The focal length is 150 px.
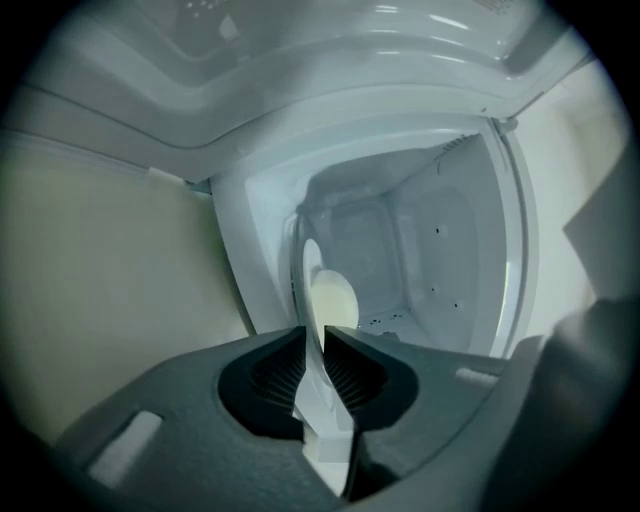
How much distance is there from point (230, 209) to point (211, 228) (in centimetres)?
3.5

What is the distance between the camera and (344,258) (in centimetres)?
35.2

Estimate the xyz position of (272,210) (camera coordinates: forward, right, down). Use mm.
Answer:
(121, -39, -35)

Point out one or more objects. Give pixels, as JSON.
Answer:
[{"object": "plate", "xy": [312, 263]}]

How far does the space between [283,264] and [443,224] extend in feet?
0.674

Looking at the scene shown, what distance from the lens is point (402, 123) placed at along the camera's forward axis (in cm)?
6.6

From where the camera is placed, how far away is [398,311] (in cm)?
33.7

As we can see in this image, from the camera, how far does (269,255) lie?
0.099 metres

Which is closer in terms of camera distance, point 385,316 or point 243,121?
point 243,121

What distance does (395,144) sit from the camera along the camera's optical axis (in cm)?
8.4

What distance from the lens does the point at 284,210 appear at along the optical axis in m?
0.152

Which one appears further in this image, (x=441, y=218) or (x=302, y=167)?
(x=441, y=218)

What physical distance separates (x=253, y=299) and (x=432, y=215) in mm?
243

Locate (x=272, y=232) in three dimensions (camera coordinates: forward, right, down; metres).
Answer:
(0.115, -0.036, -0.016)

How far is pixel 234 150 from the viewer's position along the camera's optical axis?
0.064 metres

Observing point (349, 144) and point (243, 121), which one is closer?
point (243, 121)

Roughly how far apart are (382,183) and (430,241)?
5.04 inches

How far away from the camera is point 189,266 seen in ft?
0.270
